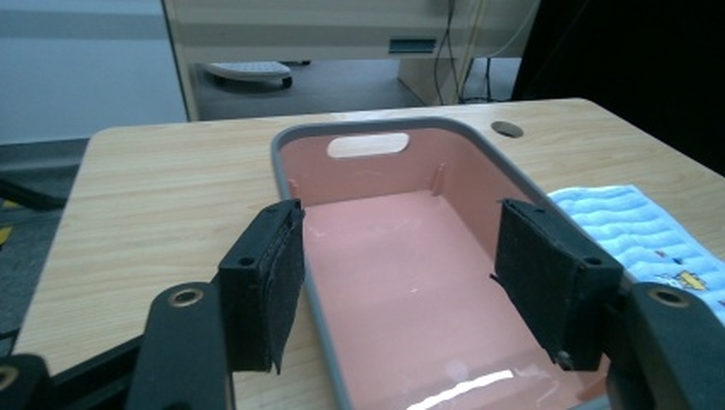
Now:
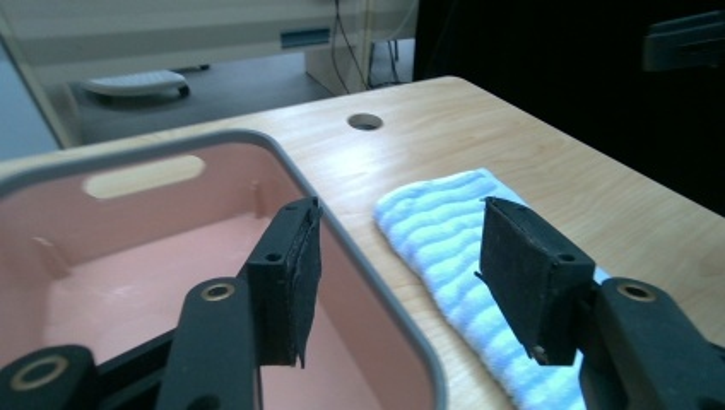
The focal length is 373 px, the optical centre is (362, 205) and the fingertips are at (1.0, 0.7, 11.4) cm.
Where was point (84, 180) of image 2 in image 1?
[332, 140]
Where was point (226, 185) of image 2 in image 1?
[419, 163]
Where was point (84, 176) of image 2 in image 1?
[333, 137]
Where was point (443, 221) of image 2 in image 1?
[601, 224]
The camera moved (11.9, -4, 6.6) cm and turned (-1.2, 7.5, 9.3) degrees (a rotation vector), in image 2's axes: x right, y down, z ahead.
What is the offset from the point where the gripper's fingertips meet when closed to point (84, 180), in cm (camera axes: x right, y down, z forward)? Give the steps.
In image 1: (332, 140)
Lens distortion: small
With the camera's turn undone = (332, 140) rotated by (1.2, -7.5, -9.3) degrees = (271, 140)
Parallax in x = 271 − 84 = 187 px
Pixels from centre = 271 − 362 = -91 px
Depth = (focal length × move right − pixels from centre × move ahead) / parallax = (373 × 11.9 − (-91) × 6.6) / 187 = (4438.7 − (-600.6)) / 187 = 5039.3 / 187 = 26.9 cm
Right of the camera ≈ -20.3 cm
Down from the camera ≈ -1.8 cm
Offset = (right, down, depth) − fingertips = (-20.3, -1.8, 26.9) − (1.0, 0.7, 11.4) = (-21.3, -2.5, 15.5) cm
Between the fingers? no
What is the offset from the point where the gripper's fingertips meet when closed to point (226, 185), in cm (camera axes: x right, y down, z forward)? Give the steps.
In image 1: (419, 163)
Lens distortion: small
With the camera's turn undone = (419, 163) rotated by (1.2, -7.5, -9.3) degrees = (362, 151)
Parallax in x = 362 − 226 = 136 px
Pixels from centre = 362 − 362 = 0 px
Depth = (focal length × move right − pixels from centre × move ahead) / parallax = (373 × 11.9 − 0 × 6.6) / 136 = (4438.7 − 0) / 136 = 4438.7 / 136 = 32.6 cm
Right of the camera = (x − centre x) × depth / focal length = (226 − 362) × 32.6 / 373 = -11.9 cm
Down from the camera = (y − centre y) × depth / focal length = (185 − 205) × 32.6 / 373 = -1.7 cm
Offset = (right, down, depth) − fingertips = (-11.9, -1.7, 32.6) − (1.0, 0.7, 11.4) = (-12.9, -2.4, 21.2) cm
Between the fingers? no
